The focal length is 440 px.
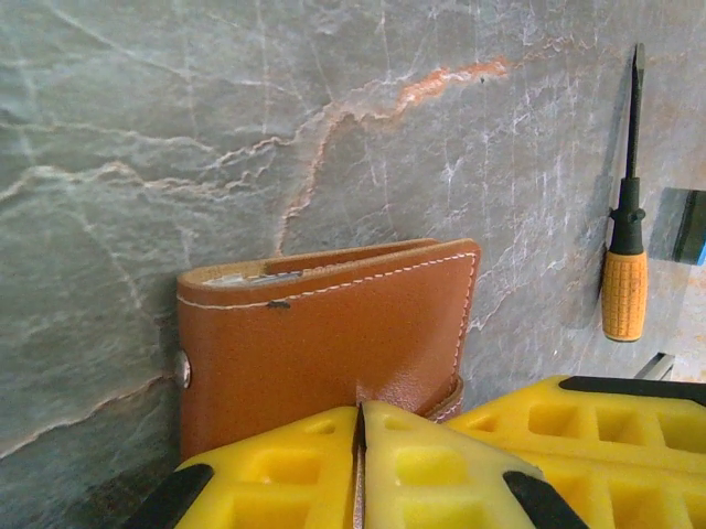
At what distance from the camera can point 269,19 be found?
0.076 metres

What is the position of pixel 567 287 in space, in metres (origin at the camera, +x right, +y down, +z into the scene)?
(0.111, 0.011, 0.217)

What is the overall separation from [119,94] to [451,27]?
0.281ft

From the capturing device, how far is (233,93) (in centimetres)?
7.4

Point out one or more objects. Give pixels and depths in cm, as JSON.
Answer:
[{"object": "screwdriver", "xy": [624, 274], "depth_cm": 24.0}]

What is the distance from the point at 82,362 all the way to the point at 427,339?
0.073m

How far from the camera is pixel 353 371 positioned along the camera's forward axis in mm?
91

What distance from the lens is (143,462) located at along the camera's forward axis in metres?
0.077

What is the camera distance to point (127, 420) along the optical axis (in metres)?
0.073

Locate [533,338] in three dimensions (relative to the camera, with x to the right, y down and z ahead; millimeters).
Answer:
(85, 34, 199)

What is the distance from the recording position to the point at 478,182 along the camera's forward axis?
0.136 metres

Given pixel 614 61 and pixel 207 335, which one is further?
pixel 614 61

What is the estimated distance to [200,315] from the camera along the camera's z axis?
71 mm

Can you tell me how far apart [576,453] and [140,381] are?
0.083 metres

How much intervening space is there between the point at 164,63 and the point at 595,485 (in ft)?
0.334

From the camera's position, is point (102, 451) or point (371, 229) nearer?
point (102, 451)

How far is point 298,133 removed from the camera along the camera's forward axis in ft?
0.279
